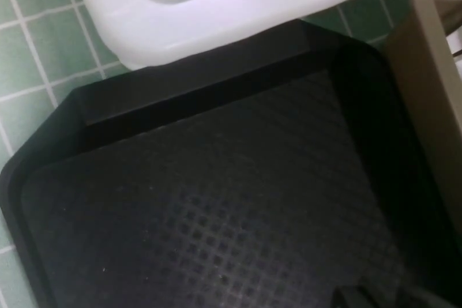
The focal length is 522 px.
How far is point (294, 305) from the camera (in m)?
0.387
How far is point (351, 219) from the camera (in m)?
0.404
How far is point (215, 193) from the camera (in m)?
0.381
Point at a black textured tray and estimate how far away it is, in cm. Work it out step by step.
Pixel: (183, 231)
Opposite edges: (36, 300), (422, 153)
Size in the image = sqrt((422 - 36)^2 + (300 - 153)^2) = 413 px
Physical size: about 30.6 cm
Depth = focal length * physical size / size in the image = 522 * 30.6 / 413 = 38.7 cm
